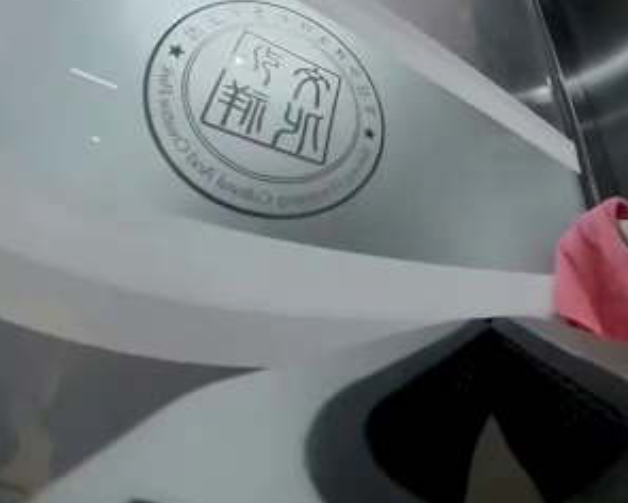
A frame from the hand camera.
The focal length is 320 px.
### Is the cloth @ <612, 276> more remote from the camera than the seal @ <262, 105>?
Yep.

